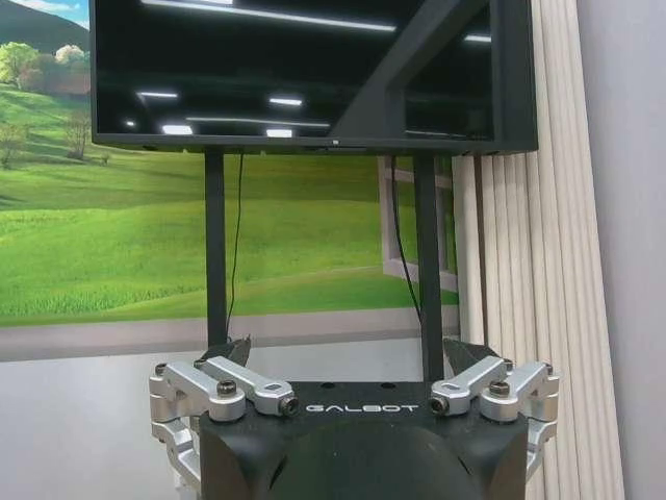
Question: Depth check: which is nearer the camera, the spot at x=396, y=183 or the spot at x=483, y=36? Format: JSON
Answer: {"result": "spot at x=483, y=36"}

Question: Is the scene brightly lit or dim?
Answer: Brightly lit

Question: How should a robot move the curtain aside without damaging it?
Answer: Grip a fold of the fabric gently and slide it sideways slowly, without yanking it downwards.

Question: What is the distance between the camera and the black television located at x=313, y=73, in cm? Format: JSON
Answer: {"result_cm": 86.6}

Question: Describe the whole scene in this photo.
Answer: A black gripper with silver linkages and the word GALBOT on it sits at the bottom of the view, facing a large black screen on two dark upright posts. Behind the screen is a wall picture of green grassy fields and trees. Pale curtains hang on the right beside a plain light wall.

